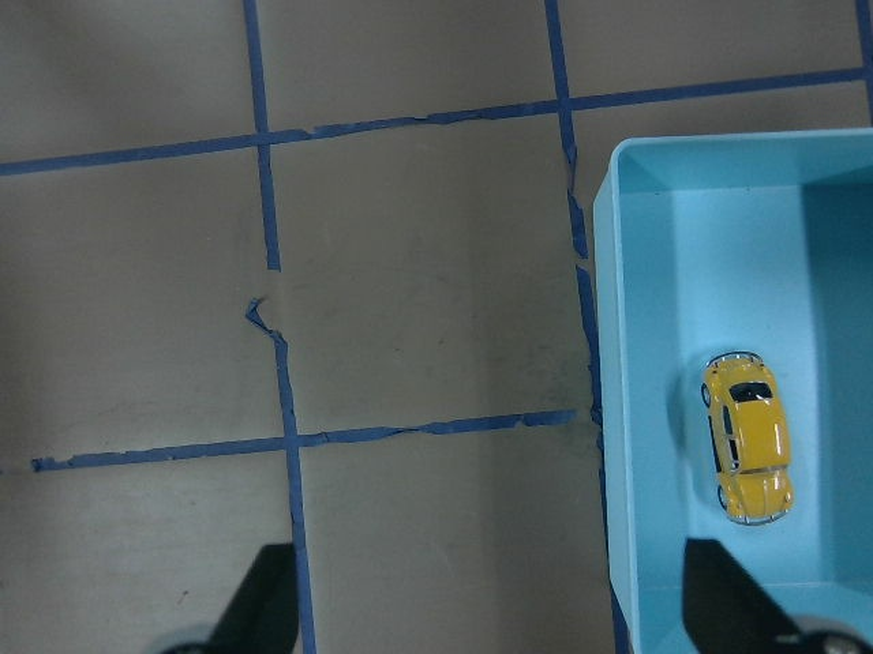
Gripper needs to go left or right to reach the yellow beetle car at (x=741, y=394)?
right
